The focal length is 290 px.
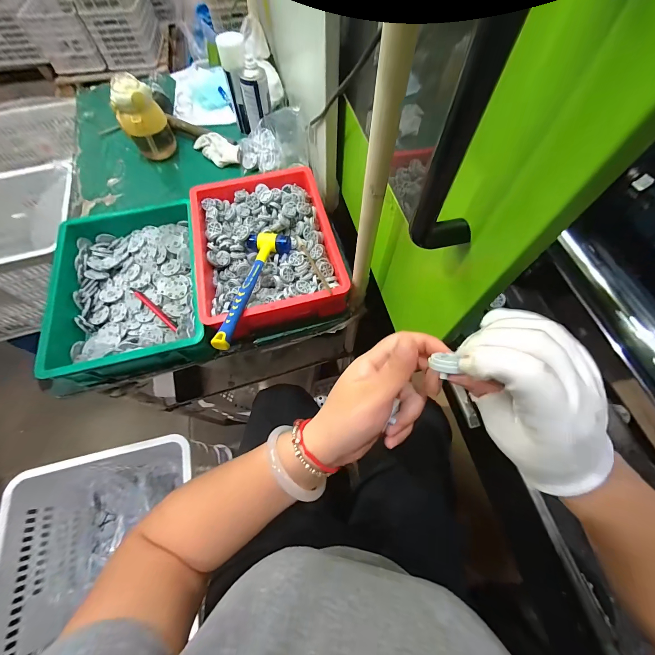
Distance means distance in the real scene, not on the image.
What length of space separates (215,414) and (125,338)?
0.640m

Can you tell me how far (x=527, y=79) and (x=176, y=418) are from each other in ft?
4.672

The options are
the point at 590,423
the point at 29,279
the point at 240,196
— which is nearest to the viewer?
the point at 590,423

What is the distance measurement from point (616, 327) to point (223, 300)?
2.023 ft

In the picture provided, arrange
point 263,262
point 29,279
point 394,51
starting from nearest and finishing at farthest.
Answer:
point 394,51
point 263,262
point 29,279

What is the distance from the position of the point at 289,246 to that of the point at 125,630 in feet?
1.810

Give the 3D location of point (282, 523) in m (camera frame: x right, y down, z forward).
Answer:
(-0.073, 0.319, 0.473)

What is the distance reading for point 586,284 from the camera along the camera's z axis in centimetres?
43.3

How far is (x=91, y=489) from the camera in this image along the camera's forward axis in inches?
28.14

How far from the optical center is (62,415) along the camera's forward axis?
1.270m

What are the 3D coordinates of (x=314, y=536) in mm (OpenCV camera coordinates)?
(-21, 338, 470)

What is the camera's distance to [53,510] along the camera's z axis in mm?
664

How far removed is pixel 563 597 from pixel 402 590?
25.8 cm

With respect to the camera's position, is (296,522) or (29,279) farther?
(29,279)

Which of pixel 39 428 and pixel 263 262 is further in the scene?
pixel 39 428

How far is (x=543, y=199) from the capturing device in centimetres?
19.0

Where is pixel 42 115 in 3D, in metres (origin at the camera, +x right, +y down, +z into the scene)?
(-1.065, -0.790, 1.084)

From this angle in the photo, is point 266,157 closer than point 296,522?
No

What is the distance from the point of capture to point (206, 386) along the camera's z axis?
790 mm

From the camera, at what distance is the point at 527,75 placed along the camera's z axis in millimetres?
180

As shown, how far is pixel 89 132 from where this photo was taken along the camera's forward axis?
87.1cm

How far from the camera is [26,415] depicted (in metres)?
1.203

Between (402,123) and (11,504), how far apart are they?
1.325m
